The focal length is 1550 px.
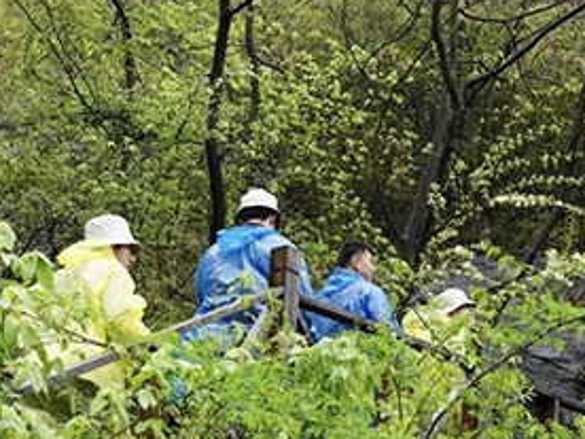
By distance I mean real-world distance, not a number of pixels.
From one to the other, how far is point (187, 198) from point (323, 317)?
22.8 ft

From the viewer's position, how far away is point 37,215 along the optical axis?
14.4 m

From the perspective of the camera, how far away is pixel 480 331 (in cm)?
650

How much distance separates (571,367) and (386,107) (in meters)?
3.61

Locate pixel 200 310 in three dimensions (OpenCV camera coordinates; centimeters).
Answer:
(-48, 48, 815)

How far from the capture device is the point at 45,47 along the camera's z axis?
53.2 feet

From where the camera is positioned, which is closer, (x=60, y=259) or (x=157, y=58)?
(x=60, y=259)

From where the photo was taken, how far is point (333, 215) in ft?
49.8

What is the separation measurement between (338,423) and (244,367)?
42cm

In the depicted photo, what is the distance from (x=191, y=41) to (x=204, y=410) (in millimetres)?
11215

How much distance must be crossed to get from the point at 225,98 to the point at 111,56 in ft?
6.31

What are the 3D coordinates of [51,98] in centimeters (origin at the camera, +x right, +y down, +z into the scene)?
(-226, -114, 1479)

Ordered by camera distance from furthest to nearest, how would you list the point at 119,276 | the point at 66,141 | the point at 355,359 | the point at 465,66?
the point at 465,66 > the point at 66,141 > the point at 119,276 > the point at 355,359

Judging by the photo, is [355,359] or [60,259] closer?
[355,359]

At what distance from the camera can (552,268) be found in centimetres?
617

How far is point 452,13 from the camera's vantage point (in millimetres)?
14161

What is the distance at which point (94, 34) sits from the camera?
15984mm

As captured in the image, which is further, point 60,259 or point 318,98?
point 318,98

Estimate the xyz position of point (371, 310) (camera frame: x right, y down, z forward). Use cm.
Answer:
(43, 49, 837)

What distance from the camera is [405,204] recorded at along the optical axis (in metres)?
18.8

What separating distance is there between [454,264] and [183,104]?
414 centimetres

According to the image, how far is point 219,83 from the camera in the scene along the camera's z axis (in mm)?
13242

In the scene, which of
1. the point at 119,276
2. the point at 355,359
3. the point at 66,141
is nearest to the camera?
the point at 355,359
